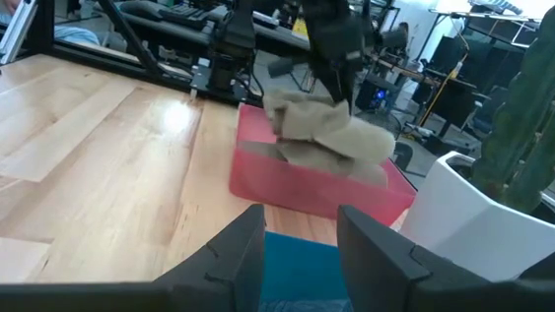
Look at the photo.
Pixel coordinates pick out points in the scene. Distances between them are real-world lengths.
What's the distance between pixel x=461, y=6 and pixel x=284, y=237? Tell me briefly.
4862 millimeters or so.

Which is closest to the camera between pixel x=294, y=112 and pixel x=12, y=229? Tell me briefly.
It's pixel x=12, y=229.

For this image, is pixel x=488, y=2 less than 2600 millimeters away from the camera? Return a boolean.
False

